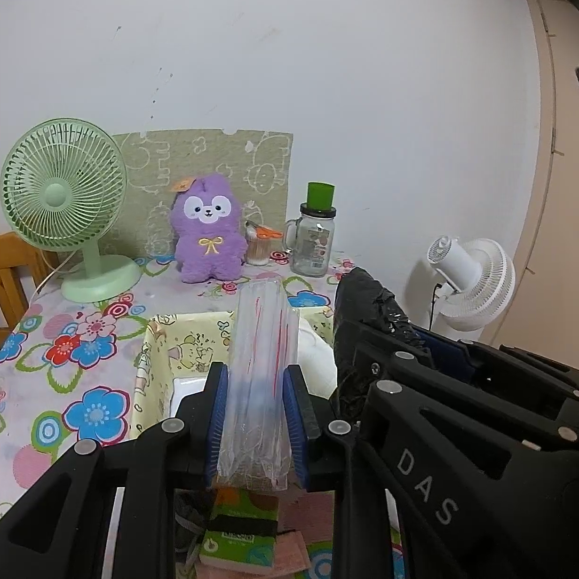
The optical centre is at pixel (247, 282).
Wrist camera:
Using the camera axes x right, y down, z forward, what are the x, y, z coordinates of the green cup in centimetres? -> (12.8, -18.6, 50.5)
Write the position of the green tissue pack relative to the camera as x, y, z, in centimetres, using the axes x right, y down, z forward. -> (-0.8, 17.3, 16.0)
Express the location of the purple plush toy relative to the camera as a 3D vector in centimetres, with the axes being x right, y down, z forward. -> (-8.1, -11.4, 51.6)
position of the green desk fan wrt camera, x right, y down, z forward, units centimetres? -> (-26.4, -13.2, 33.6)
